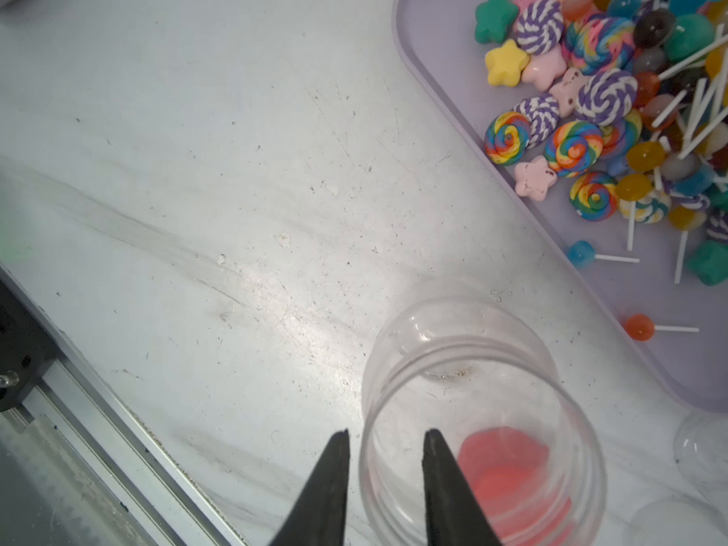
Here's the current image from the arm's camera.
Can you confirm the jar at (472,331) lies to the right of the end effector? Write 1 for yes and 0 for no.
1
how far ahead of the gripper tips is the jar at (472,331) along its axis
~0.101 meters.
